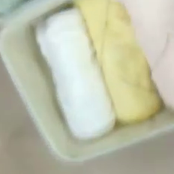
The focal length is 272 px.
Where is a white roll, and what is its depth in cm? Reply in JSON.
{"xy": [74, 84], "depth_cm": 41.1}
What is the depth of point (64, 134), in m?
0.435
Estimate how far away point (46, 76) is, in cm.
45.0
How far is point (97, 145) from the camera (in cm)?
39.9
